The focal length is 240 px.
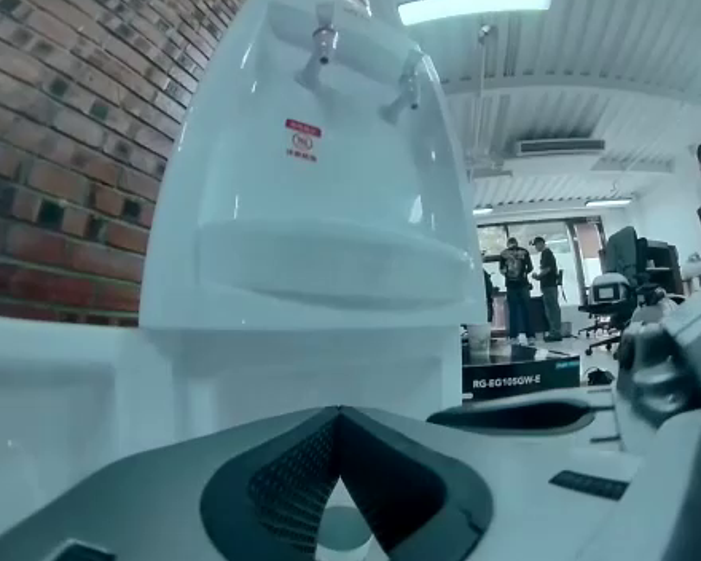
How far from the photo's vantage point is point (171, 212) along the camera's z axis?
0.11 metres

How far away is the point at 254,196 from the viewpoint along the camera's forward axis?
0.16m

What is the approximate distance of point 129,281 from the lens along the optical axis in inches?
14.71

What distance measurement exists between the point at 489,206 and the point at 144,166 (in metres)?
5.59

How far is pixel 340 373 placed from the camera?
0.610ft

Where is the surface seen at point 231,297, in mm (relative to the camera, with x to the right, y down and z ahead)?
(-60, 9, 114)

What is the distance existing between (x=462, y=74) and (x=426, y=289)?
3.03 m

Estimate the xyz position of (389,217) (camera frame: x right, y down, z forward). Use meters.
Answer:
(0.037, -0.060, 0.225)

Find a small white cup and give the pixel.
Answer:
[346,537]

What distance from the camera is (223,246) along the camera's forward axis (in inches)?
4.43

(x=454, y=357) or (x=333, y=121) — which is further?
(x=454, y=357)

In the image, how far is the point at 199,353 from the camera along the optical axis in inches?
5.04

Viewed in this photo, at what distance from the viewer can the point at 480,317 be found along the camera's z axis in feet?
0.73

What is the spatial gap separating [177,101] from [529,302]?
4.29 metres

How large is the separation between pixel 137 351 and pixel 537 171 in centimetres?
445.8

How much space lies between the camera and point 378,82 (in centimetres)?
26.3

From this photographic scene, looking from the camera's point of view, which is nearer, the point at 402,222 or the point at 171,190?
the point at 171,190

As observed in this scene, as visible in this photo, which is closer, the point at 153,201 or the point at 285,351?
the point at 285,351
